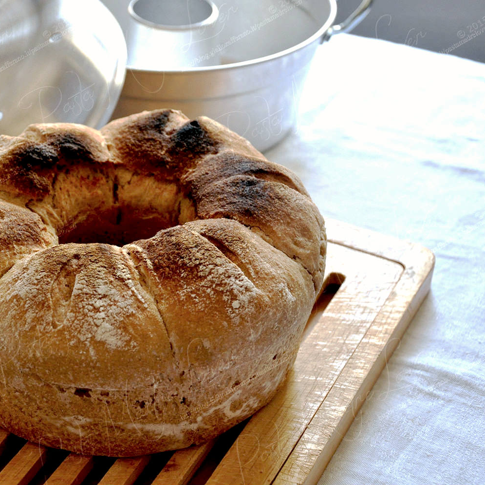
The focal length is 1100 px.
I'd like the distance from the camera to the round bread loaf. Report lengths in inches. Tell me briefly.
I'd estimate 25.5 in.
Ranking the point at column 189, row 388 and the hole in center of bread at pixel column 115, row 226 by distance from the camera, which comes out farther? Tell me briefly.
Probably the hole in center of bread at pixel column 115, row 226.
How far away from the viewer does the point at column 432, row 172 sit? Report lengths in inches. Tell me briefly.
Its depth is about 37.7 in.
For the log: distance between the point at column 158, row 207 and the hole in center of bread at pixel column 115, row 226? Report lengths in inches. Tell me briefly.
About 1.5 in apart.
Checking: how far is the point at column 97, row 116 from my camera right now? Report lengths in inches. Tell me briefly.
It's 32.4 in away.
